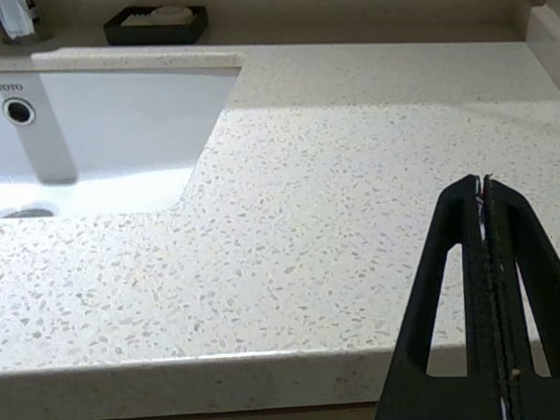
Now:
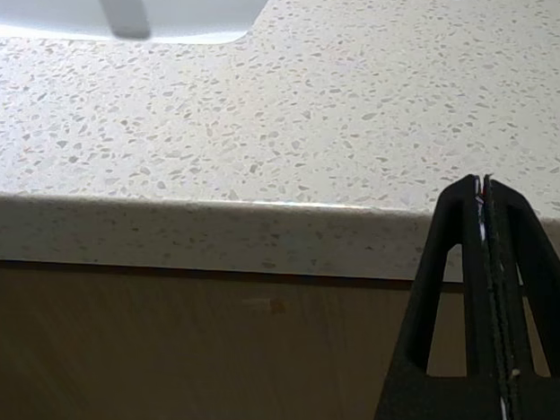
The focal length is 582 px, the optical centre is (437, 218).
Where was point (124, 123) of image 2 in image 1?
[79, 296]
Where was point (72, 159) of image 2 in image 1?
[36, 335]
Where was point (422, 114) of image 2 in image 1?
[333, 263]
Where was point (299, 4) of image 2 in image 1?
[223, 166]
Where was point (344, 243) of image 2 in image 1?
[276, 382]
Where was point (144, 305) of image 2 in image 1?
out of view
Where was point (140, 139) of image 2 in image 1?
[95, 310]
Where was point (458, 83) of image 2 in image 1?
[361, 232]
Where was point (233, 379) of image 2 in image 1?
out of view
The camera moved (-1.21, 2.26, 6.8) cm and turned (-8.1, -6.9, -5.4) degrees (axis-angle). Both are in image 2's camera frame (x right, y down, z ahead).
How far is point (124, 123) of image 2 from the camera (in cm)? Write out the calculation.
Same point in image 1: (79, 296)
Lens distortion: small
Without the rotation = (79, 296) rotated by (8.1, 6.9, 5.4) degrees = (169, 183)
Parallax in y = 183 - 123 = 60 px
Pixels from centre = 183 - 218 = -35 px
Depth = (focal length * move down - pixels from centre * move ahead) / parallax = (582 * 2.26 - (-35) * 6.8) / 60 = (1315.32 - (-238)) / 60 = 1553.32 / 60 = 25.9 cm
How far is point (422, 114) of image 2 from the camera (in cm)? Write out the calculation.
Same point in image 1: (333, 263)
Lens distortion: small
Without the rotation = (333, 263) rotated by (8.1, 6.9, 5.4) degrees = (404, 174)
Parallax in y = 174 - 114 = 60 px
Pixels from centre = 174 - 218 = -44 px
Depth = (focal length * move down - pixels from centre * move ahead) / parallax = (582 * 2.26 - (-44) * 6.8) / 60 = (1315.32 - (-299.2)) / 60 = 1614.52 / 60 = 26.9 cm
